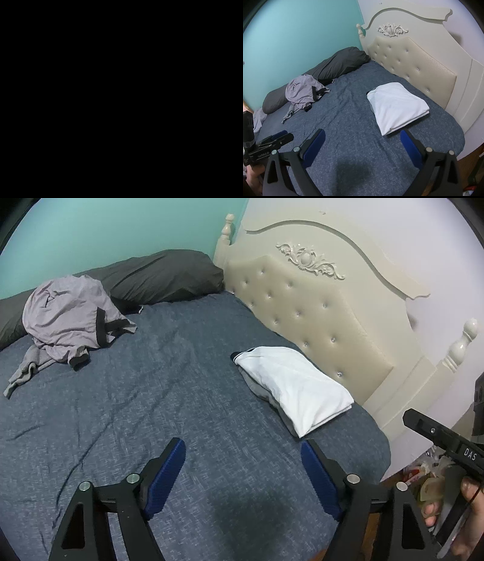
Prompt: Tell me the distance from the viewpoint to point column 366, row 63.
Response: 97.9 cm

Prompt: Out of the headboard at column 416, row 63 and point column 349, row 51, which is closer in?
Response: The headboard at column 416, row 63

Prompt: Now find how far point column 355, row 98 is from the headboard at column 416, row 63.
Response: 46.3 cm

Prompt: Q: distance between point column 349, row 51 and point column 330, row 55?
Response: 28.3 cm

